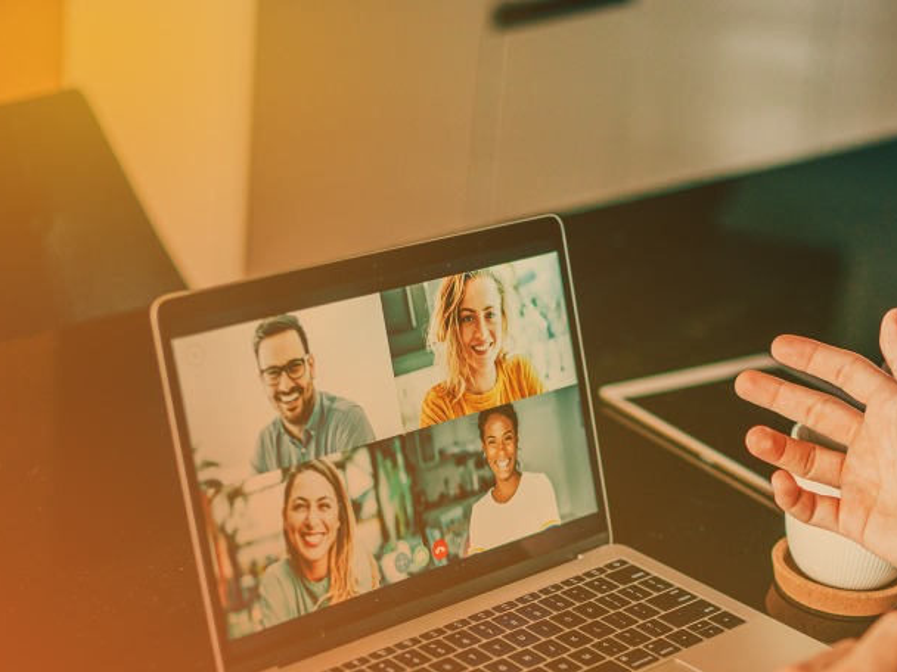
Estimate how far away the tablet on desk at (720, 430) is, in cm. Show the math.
Opposite edges: (598, 388), (771, 486)
True size ~ 21.4 cm
Size in the image = sqrt((771 - 598)**2 + (486 - 388)**2) = 199 px
Focal length ~ 1320 px
Distance = focal length * true size / size in the image = 1320 * 21.4 / 199 = 141.9 cm
